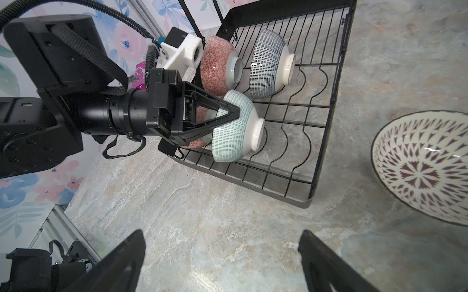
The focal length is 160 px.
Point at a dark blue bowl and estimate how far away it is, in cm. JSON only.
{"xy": [271, 63], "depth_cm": 27.3}
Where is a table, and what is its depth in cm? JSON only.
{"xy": [202, 202], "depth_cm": 33.1}
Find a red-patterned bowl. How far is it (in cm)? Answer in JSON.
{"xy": [217, 65], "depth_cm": 32.1}
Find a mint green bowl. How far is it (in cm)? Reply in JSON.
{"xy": [235, 131], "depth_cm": 22.8}
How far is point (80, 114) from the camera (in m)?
0.20
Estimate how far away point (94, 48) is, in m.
0.17
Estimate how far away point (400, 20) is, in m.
0.32
